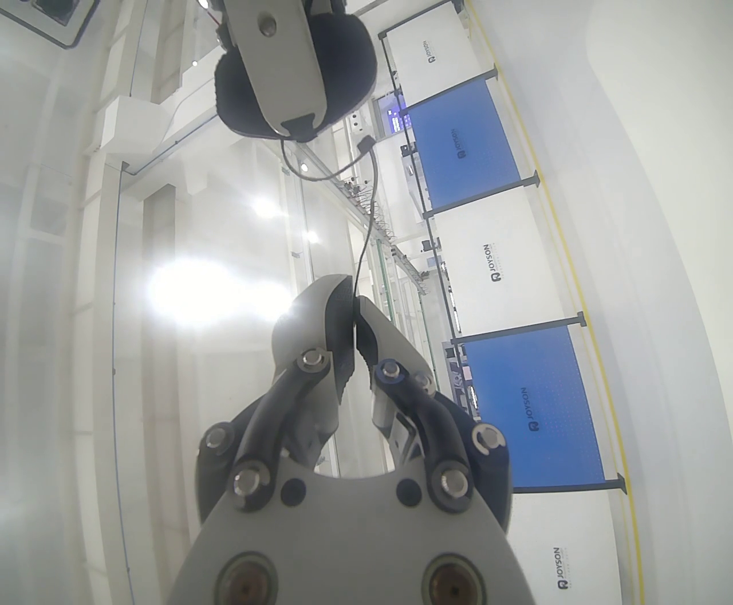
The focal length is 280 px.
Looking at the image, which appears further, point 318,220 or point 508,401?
point 318,220

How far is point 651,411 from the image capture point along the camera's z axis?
1.572m

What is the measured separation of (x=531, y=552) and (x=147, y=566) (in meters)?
4.544

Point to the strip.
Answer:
[371, 221]

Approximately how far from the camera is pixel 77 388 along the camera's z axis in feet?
10.977

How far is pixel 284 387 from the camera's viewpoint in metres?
0.082

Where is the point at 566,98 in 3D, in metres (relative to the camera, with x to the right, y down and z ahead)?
(1.409, -1.365, 1.714)

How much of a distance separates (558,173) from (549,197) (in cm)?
33.3

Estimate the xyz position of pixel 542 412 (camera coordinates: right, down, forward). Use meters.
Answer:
(1.654, 0.978, 2.366)

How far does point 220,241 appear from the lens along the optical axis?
440.0cm

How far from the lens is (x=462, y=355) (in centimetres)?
276.7

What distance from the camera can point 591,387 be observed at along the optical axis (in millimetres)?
2257

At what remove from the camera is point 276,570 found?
0.049 metres

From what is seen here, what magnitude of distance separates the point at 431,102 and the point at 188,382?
194.38 inches

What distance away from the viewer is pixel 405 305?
624.0 centimetres

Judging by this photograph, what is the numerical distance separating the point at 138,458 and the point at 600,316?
548.1 cm

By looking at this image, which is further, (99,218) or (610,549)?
(99,218)

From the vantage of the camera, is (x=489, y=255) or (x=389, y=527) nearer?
(x=389, y=527)
